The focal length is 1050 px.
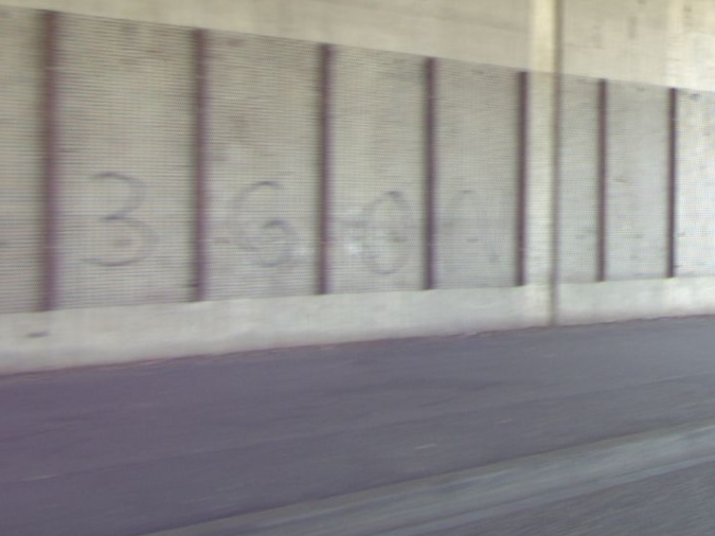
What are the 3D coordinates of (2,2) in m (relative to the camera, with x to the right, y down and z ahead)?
(-2.34, -1.74, 7.58)

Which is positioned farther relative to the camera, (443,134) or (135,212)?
(443,134)

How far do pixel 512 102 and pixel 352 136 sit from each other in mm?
1751

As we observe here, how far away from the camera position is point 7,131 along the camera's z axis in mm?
7691

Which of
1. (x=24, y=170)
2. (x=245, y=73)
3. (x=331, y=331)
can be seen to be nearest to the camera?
(x=24, y=170)

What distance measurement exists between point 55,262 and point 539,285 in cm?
448

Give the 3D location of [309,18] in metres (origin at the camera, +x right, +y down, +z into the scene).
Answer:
(-0.36, -1.97, 8.73)

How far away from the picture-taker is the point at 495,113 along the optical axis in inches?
382

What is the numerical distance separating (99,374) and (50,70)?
205 cm

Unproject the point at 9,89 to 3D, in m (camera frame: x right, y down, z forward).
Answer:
(-2.31, -1.18, 7.65)

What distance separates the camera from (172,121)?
8207 millimetres

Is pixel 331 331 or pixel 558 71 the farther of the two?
pixel 558 71

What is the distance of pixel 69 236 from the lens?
793cm

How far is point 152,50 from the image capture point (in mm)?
8104

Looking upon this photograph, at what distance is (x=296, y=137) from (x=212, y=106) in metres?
0.73

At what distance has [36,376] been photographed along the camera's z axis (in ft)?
24.9

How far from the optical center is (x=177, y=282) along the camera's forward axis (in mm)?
8321

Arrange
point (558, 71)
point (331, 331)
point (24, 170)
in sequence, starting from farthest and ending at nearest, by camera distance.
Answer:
point (558, 71) > point (331, 331) > point (24, 170)

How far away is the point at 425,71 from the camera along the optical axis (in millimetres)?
9305

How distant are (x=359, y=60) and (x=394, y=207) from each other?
4.07 feet

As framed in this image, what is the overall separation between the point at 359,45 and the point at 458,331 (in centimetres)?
261

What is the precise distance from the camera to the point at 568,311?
1032 cm

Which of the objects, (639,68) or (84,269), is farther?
(639,68)
